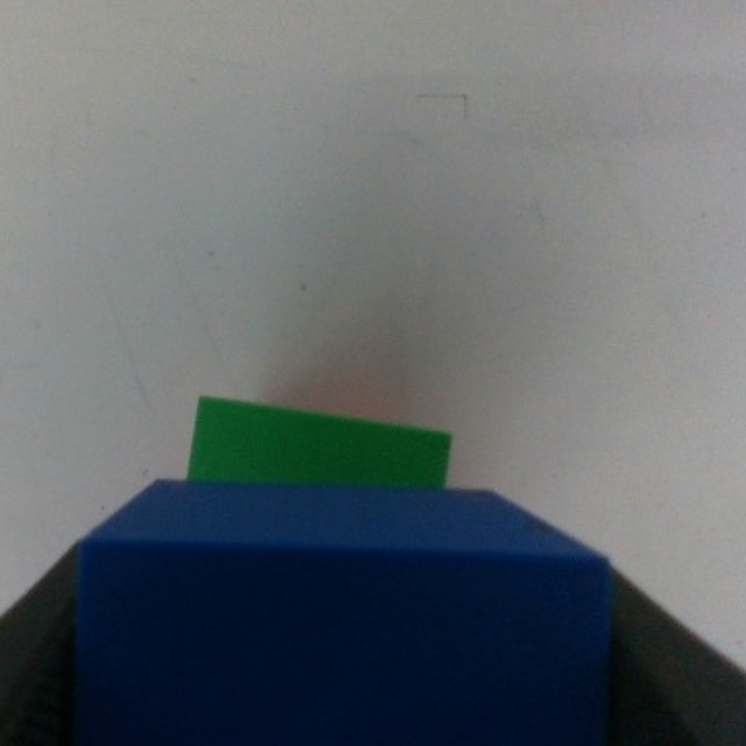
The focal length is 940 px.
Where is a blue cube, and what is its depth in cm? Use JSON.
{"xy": [307, 614], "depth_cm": 11.4}
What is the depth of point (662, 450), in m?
0.278
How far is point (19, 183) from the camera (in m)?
0.288
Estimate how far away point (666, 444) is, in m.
0.278
